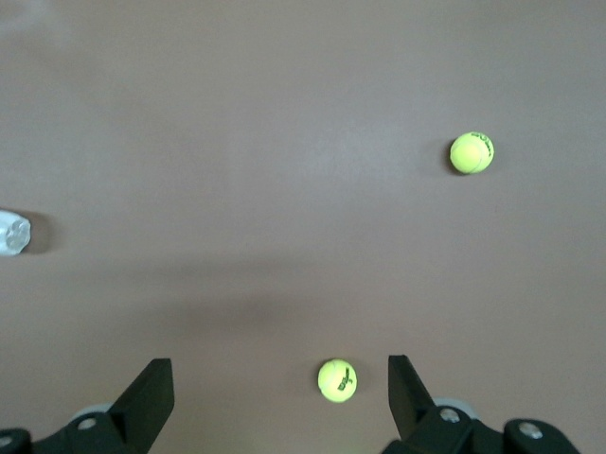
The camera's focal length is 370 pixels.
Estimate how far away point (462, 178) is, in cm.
64.6
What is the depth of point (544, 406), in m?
0.69
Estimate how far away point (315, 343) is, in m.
0.68
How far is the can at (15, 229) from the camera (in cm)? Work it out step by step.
Actual span ~ 7.3 cm
Endpoints: (15, 213), (15, 254)
Span in pixels = 254 - 213 = 41 px
Depth = focal length * actual span / span in pixels = 370 * 7.3 / 41 = 65.9 cm
